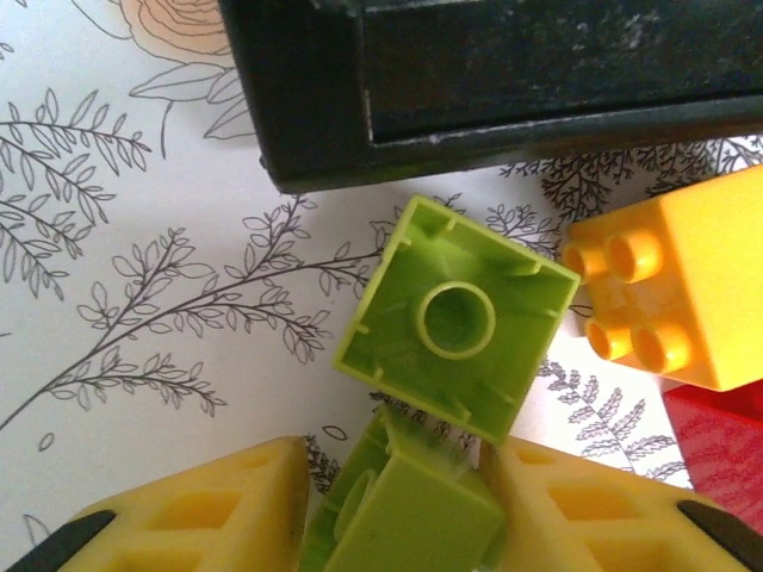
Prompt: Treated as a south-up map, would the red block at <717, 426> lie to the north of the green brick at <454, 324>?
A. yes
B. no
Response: A

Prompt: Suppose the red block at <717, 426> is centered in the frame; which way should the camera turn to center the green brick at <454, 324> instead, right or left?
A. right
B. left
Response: B

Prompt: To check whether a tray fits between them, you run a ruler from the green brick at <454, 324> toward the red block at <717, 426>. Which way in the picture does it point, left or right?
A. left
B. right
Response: B

